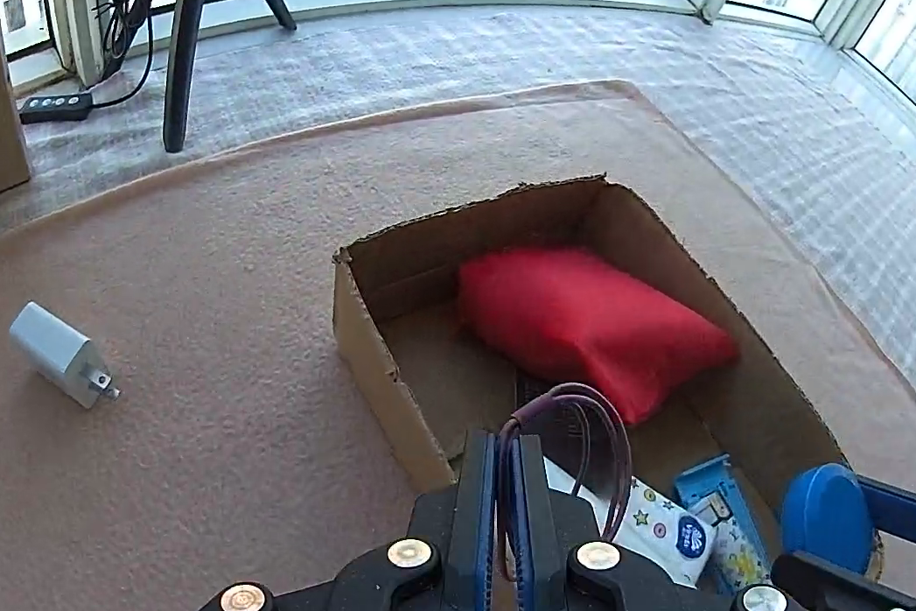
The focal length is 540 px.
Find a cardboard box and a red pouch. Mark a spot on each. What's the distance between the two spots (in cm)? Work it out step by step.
Cardboard box: pixel (433, 386), depth ≈ 25.3 cm
Red pouch: pixel (564, 314), depth ≈ 22.2 cm
Difference across the image ≈ 6.8 cm
Depth difference = 25.3 − 22.2 = 3.1 cm
Straight-line distance = √(difference across the image² + depth difference²) = √(6.8² + 3.1²) = 7.5 cm
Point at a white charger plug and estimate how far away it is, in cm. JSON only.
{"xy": [63, 354], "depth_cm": 17.4}
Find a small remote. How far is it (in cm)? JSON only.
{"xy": [73, 105], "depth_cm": 29.0}
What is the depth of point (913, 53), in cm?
103.7
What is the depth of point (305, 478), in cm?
21.5
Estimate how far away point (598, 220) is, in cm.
30.8
